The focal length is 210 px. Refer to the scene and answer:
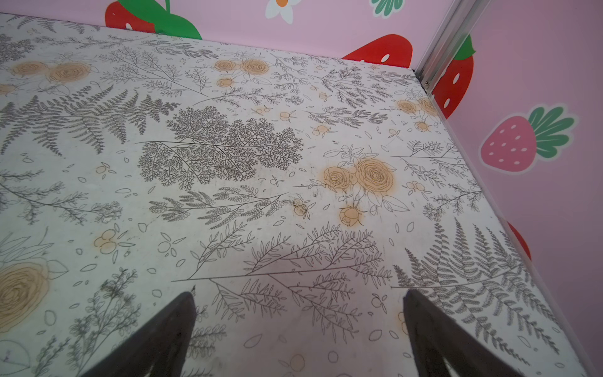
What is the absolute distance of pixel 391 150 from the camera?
0.803 feet

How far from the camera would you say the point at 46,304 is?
129 millimetres

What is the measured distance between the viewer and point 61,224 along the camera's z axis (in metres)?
0.155

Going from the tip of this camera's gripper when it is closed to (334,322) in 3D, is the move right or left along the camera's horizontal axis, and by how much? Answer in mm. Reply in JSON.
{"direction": "right", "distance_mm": 24}

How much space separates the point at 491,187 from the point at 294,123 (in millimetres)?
264

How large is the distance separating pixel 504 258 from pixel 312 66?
1.034 ft

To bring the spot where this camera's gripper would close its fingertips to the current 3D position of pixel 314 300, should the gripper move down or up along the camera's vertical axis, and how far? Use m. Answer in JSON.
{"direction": "down", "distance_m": 0.025}

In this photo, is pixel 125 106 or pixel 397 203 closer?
pixel 397 203

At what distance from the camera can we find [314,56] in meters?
0.349

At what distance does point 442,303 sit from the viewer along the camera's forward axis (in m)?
0.159

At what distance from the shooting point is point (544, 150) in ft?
0.748

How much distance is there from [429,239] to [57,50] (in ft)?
1.554

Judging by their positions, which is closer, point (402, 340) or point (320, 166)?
point (402, 340)

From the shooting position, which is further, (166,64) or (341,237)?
(166,64)

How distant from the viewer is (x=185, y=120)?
0.228m

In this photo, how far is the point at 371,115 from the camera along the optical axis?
0.278 meters

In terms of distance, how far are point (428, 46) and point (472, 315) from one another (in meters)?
0.404

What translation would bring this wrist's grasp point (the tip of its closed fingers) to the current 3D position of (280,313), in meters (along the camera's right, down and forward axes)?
(-0.012, 0.030, 0.047)

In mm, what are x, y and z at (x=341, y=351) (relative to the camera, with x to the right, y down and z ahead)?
(28, 99, 135)

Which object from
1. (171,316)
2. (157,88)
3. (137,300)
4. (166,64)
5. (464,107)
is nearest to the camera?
(171,316)

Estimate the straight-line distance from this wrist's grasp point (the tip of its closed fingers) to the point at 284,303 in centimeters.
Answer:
5.7

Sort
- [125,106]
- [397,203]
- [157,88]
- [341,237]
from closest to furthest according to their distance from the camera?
[341,237] → [397,203] → [125,106] → [157,88]

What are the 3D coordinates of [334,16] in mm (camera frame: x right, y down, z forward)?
(57, -248, 334)

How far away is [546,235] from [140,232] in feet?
1.205

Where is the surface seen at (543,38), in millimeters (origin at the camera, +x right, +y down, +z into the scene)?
(276, -153, 237)

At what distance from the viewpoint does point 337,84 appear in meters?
0.307

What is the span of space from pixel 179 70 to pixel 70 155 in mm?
153
